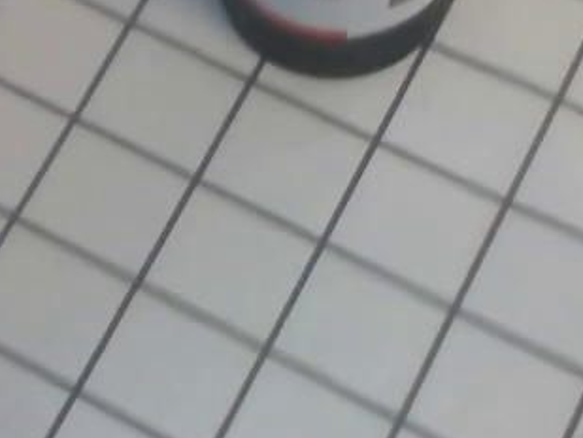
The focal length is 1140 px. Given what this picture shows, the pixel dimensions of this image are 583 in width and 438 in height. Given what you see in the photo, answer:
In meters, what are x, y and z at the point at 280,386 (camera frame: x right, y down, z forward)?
(-0.003, 0.053, 0.361)

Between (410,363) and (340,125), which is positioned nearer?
(410,363)

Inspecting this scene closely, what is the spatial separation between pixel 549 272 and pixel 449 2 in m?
0.10

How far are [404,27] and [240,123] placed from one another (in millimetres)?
63

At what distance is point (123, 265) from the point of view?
1.220ft

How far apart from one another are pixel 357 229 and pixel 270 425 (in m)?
0.07

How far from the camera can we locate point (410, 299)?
373 mm

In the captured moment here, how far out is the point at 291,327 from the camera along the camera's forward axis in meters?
0.37

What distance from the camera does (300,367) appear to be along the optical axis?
0.36 meters

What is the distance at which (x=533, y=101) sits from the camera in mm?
398

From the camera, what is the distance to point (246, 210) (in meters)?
0.38

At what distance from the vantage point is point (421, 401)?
361 mm

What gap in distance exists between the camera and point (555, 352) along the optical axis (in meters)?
0.37

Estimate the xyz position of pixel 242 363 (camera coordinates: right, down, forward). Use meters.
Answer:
(-0.016, 0.046, 0.363)

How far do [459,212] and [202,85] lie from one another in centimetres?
9.7

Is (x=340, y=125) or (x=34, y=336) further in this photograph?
(x=340, y=125)

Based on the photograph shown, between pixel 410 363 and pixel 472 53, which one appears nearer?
pixel 410 363

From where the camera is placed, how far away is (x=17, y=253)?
0.37m

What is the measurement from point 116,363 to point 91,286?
0.090 ft

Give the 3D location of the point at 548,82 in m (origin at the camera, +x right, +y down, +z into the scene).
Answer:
(0.086, -0.046, 0.400)

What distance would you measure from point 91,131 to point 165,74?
3.2 cm
